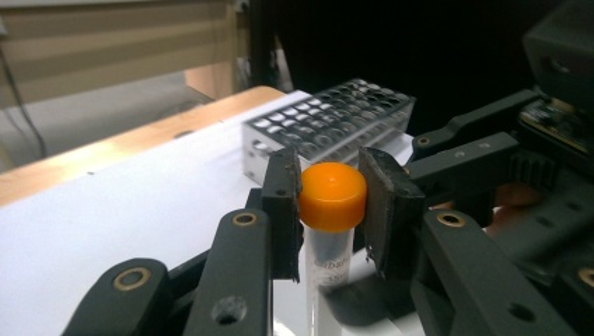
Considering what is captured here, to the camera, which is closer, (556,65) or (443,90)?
(556,65)

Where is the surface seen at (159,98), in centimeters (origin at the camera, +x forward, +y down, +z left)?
(211.1, -48.4, 95.8)

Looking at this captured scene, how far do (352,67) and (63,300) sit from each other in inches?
47.37

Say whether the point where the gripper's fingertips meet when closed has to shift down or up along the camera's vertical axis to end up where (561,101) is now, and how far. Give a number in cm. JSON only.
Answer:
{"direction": "up", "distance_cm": 2.9}

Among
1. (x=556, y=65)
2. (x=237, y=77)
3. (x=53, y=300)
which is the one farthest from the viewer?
(x=237, y=77)

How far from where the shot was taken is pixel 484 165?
0.399 ft

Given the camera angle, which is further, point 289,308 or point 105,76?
point 105,76

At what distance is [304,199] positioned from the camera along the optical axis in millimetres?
91

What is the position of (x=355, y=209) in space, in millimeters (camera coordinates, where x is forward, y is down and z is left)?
(91, 12, -17)

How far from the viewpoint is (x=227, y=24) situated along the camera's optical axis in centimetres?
167.2

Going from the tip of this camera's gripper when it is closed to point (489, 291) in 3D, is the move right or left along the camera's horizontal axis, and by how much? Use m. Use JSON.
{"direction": "right", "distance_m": 0.022}

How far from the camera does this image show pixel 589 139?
106mm

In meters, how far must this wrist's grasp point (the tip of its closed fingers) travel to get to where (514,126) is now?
0.089

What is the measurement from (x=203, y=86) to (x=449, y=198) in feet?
7.305

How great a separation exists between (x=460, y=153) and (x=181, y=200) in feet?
0.988

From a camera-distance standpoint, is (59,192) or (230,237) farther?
(59,192)

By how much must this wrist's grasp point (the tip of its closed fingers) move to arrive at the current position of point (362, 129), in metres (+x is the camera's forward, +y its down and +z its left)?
(0.247, -0.047, -0.067)

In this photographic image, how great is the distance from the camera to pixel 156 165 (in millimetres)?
395

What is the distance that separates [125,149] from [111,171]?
0.085 m

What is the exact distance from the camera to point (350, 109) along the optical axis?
0.399 m

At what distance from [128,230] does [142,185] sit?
71 mm

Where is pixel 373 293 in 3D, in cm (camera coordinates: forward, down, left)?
(9.8, 4.1, -2.5)

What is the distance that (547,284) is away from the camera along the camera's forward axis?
8.0 cm

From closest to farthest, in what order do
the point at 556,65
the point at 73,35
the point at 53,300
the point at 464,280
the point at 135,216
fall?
the point at 464,280, the point at 556,65, the point at 53,300, the point at 135,216, the point at 73,35

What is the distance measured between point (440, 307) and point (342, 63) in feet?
4.289

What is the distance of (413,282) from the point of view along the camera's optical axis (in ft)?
0.250

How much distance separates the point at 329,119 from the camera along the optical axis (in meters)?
0.371
